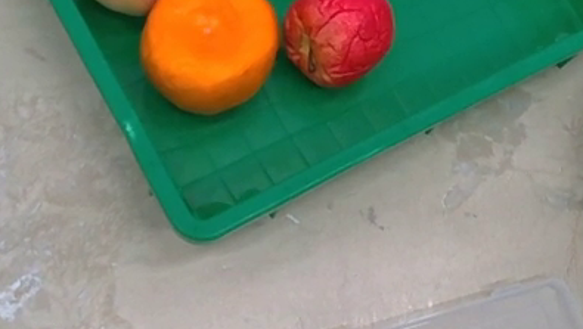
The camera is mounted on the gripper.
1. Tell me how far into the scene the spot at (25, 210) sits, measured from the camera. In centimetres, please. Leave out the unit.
37.7
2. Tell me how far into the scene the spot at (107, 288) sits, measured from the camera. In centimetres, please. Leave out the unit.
37.0
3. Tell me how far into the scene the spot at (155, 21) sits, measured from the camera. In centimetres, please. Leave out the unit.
37.6
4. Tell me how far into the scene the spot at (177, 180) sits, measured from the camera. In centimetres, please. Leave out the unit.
39.6
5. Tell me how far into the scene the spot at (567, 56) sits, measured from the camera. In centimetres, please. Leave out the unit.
41.9
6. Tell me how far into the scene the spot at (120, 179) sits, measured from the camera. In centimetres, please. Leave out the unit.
39.4
